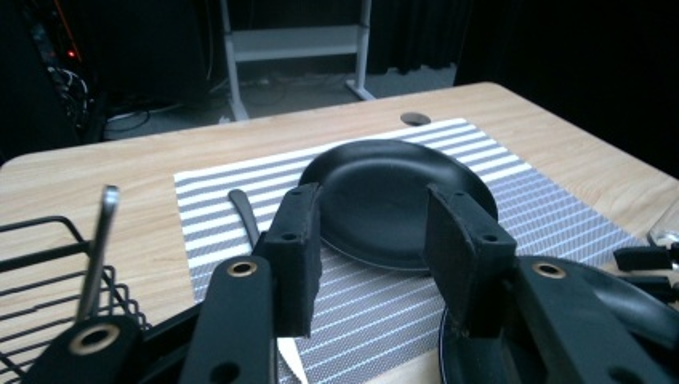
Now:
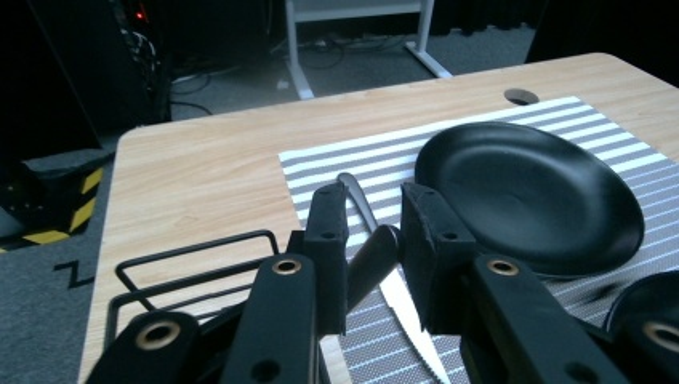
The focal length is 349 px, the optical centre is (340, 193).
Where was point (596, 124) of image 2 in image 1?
[477, 140]
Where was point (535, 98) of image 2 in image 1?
[428, 120]
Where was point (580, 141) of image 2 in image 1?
[460, 155]
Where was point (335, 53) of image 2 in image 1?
[278, 91]
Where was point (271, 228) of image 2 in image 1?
[154, 243]
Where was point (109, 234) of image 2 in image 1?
out of view
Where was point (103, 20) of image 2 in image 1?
[23, 55]
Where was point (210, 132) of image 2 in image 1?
[107, 156]
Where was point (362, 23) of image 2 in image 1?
[304, 63]
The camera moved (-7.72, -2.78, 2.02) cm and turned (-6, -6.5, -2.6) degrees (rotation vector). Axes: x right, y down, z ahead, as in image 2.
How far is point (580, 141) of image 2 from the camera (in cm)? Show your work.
In image 1: (460, 155)
Lens distortion: small
Corrected for the turn = (460, 155) rotated by (6, 6.5, 2.6) degrees = (511, 121)
Parallax in x = 511 − 580 = -69 px
Pixels from centre = 511 − 340 = 171 px
Depth = (focal length × move right − pixels from centre × move ahead) / parallax = (349 × (-7.72) − 171 × 2.02) / (-69) = (-2694.28 − 345.42) / (-69) = -3039.7 / (-69) = 44.1 cm
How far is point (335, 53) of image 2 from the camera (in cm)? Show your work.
In image 1: (278, 91)
Lens distortion: small
Corrected for the turn = (278, 91) rotated by (6, 6.5, 2.6) degrees = (322, 50)
Parallax in x = 322 − 335 = -13 px
Pixels from centre = 322 − 340 = -18 px
Depth = (focal length × move right − pixels from centre × move ahead) / parallax = (349 × (-7.72) − (-18) × 2.02) / (-13) = (-2694.28 − (-36.36)) / (-13) = -2657.92 / (-13) = 204.5 cm
